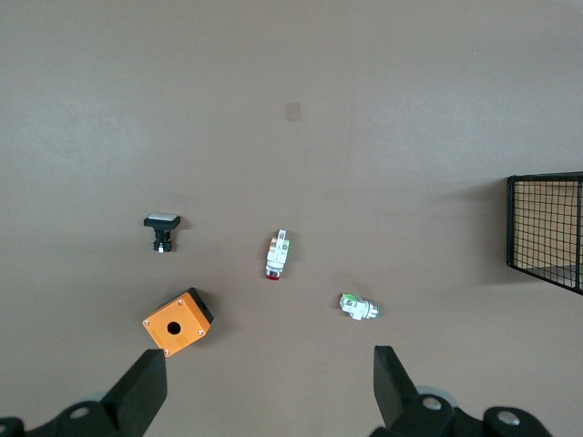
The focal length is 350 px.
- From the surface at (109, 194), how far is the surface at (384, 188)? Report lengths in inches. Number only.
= 18.4
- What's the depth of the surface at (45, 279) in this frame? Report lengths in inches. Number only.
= 24.1
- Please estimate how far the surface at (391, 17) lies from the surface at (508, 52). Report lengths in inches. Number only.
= 8.0
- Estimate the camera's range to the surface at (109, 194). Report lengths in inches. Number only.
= 23.4
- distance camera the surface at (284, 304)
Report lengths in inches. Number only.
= 24.5
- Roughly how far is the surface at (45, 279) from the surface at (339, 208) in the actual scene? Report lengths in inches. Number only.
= 20.7
